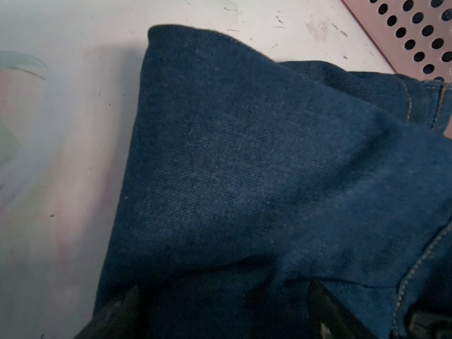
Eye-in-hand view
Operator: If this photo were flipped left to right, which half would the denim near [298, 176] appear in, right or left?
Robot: left
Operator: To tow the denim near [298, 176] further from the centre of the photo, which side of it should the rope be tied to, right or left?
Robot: right
